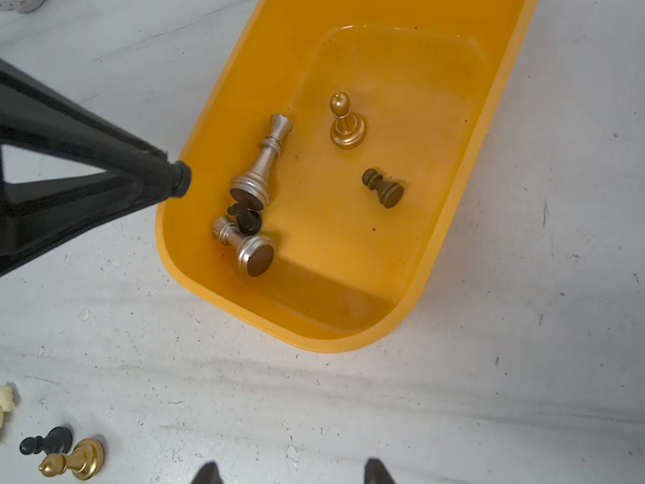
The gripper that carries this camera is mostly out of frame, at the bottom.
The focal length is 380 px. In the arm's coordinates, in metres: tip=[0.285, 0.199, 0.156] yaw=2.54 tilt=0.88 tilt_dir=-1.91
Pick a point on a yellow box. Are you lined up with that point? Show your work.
Yellow box: pixel (392, 16)
Where the gripper would land if lowered vertically: (362, 452)
Offset right in the picture: about 0.042 m
Offset up in the picture: about 0.275 m
Picture right, in the arm's axes = (cos(yaw), sin(yaw)) = (cos(2.54), sin(2.54)) = (-0.824, 0.566)
Picture up, in the arm's axes = (-sin(yaw), cos(yaw)) = (-0.566, -0.824)
Move = offset right * picture right + offset up * picture up = 0.042 * (-0.824, 0.566) + 0.275 * (-0.566, -0.824) = (-0.190, -0.203) m
Target = tip + move = (0.285, 0.199) + (-0.190, -0.203) = (0.095, -0.004) m
Length of the move = sqrt((-0.190)^2 + (-0.203)^2) = 0.278 m
Lined up (within 0.02 m)? 0.278 >= 0.02, so no
